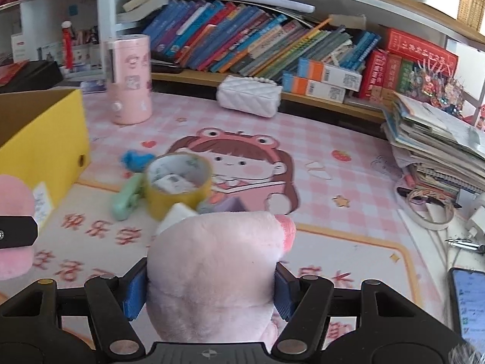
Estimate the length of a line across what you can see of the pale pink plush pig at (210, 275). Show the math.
Actual size ≈ 5.3 cm
Edge pixels: (147, 271), (273, 280)
Size in pixels = √((273 - 147)² + (280 - 271)²) = 126 px
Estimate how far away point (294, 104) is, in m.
0.601
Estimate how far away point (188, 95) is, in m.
0.668
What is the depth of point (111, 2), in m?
0.546
